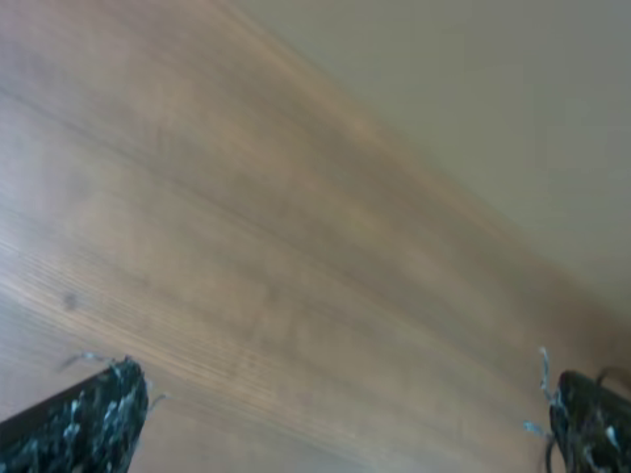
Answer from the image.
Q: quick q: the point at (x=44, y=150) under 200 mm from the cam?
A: No.
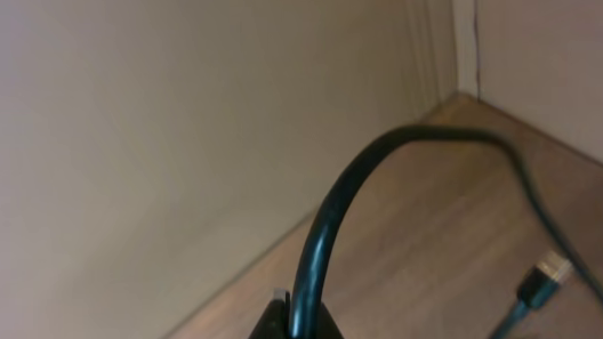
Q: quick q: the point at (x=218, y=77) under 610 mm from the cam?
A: Yes.
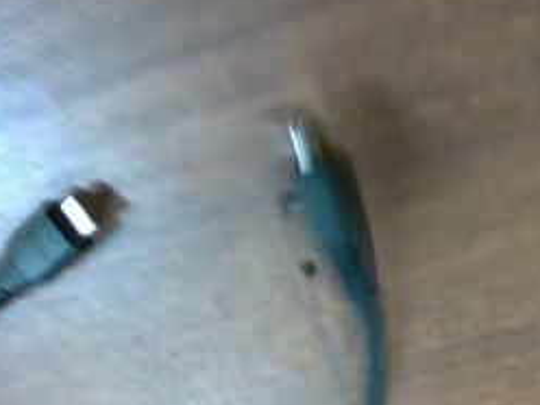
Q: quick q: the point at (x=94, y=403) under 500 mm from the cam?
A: Yes.
